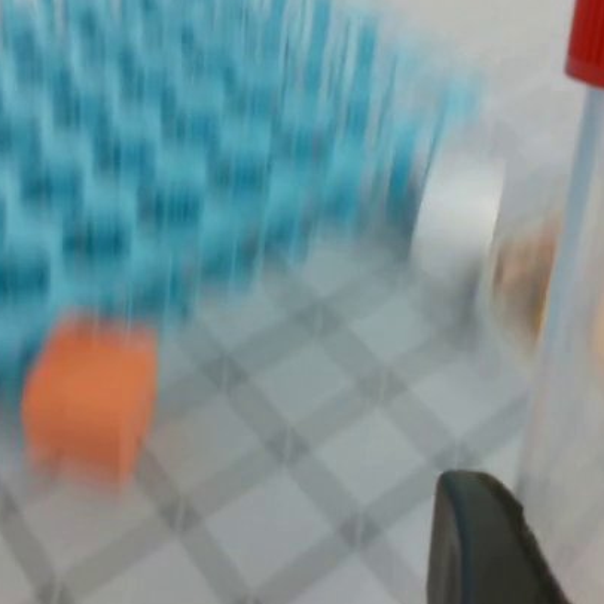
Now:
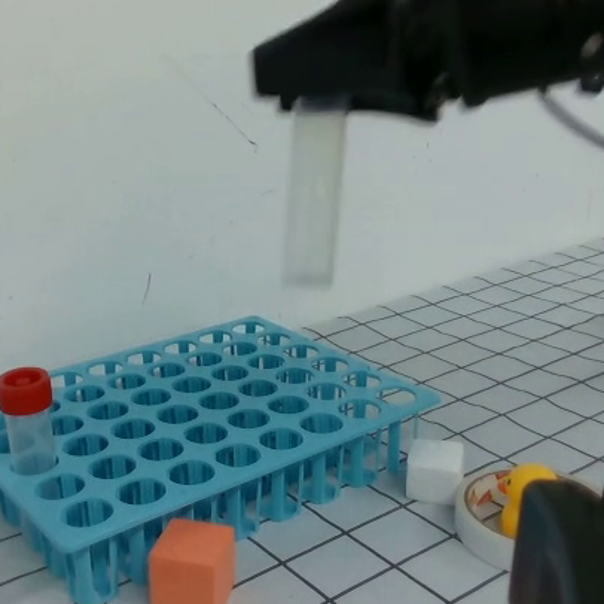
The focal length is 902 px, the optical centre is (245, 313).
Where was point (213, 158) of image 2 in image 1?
out of view
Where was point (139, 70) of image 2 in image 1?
out of view
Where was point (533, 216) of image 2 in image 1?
out of view
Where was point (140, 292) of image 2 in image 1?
out of view
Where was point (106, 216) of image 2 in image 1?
out of view
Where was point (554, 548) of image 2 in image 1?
on the gripper
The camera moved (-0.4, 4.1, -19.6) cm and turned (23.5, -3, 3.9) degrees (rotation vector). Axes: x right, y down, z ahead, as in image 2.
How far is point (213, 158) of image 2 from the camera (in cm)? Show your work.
Same point in image 1: out of view, so can't triangulate
Depth: about 76.1 cm
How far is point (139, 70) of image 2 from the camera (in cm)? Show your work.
Same point in image 1: out of view, so can't triangulate
Depth: about 69.1 cm
